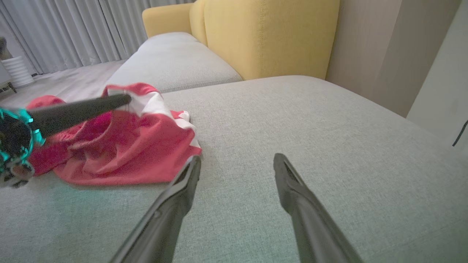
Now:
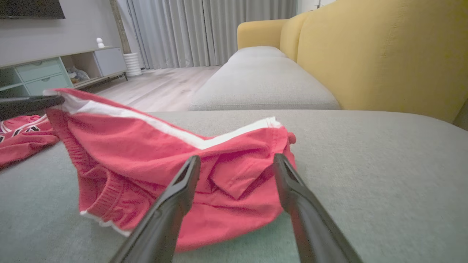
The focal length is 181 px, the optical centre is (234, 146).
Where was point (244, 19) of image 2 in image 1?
[148, 5]
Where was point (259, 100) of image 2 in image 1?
[168, 85]
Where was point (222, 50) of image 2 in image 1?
[131, 40]
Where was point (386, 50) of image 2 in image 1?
[262, 25]
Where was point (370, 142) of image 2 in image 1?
[248, 99]
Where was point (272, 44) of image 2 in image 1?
[183, 30]
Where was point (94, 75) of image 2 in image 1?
out of view
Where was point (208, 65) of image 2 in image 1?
[119, 59]
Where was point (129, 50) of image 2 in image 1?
[9, 54]
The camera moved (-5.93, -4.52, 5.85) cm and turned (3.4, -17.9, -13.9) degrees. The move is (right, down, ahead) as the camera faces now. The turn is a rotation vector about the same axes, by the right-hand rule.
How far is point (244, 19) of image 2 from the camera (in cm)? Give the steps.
Match in image 1: (148, 5)
Lens distortion: small
With the camera's turn undone = (148, 5) rotated by (-3.4, 17.9, 13.9) degrees = (242, 21)
Parallax in x = 242 - 244 = -2 px, too small to triangulate
Depth ≈ 314.7 cm
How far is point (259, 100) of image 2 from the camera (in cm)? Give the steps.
Match in image 1: (168, 85)
Lens distortion: small
With the camera's turn undone = (168, 85) rotated by (-3.4, 17.9, 13.9) degrees = (241, 93)
Parallax in x = 241 - 259 = -18 px
Pixels from centre = 241 - 234 = 7 px
Depth = (focal length × move right - pixels from centre × move ahead) / parallax = (181 × (-5.93) - 7 × 5.85) / (-18) = (-1073.33 - 40.95) / (-18) = -1114.28 / (-18) = 61.9 cm
